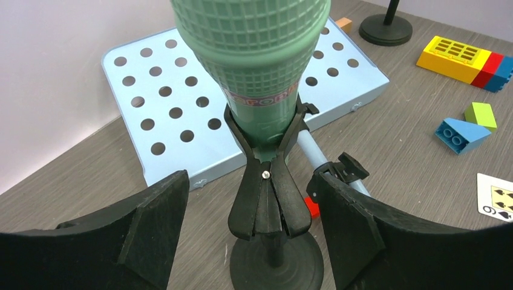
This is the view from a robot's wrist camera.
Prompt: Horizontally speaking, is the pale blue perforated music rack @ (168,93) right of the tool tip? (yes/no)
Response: no

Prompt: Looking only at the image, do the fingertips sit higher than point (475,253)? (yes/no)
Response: yes

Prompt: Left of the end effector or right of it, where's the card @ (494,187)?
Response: right

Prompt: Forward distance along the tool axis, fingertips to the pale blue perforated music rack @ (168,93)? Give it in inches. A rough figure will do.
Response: 9in

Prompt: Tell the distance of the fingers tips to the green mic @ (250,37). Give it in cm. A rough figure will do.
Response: 9cm

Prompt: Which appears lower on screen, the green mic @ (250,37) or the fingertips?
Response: the fingertips

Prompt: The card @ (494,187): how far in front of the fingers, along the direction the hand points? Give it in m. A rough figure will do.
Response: 0.10m

